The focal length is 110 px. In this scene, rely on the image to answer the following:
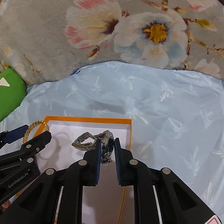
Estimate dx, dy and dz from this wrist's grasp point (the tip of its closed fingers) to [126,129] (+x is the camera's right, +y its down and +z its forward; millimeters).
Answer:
(32, -6, 84)

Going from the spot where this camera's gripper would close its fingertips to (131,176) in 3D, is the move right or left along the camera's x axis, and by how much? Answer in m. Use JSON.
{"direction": "right", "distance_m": 0.017}

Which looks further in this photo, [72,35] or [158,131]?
[72,35]

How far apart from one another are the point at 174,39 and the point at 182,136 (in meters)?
0.248

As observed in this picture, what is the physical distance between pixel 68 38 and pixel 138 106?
28.9cm

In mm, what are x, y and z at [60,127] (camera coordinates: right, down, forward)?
(-123, 37, 236)

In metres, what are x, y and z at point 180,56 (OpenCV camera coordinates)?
(0.207, -0.169, 0.241)

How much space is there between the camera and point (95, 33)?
0.237 meters

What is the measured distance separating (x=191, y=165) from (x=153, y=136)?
0.096 m

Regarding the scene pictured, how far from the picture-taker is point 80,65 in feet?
1.132

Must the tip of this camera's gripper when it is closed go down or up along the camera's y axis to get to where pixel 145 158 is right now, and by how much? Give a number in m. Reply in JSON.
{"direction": "down", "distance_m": 0.036}

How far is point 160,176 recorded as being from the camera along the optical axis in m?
0.060

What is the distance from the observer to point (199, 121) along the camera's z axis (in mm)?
173

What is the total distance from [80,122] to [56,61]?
27.4cm

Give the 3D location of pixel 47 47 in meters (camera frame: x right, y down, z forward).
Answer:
(-0.222, -0.230, 0.273)

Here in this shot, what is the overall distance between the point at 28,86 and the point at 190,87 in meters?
0.683

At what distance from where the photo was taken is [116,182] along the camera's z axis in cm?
14.0

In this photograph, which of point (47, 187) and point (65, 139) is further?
point (65, 139)

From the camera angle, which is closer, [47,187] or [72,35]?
[47,187]

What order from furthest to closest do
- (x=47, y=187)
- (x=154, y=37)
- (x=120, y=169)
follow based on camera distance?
(x=154, y=37) > (x=120, y=169) > (x=47, y=187)

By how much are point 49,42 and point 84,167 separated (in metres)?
0.385

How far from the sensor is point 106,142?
115 mm

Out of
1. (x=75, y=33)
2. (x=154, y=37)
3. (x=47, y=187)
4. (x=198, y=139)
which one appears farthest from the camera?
(x=75, y=33)

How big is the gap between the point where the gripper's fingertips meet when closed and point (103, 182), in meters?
0.072

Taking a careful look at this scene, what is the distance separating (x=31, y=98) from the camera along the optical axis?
329 millimetres

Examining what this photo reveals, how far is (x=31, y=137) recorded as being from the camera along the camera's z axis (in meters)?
0.222

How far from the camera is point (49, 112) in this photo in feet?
0.908
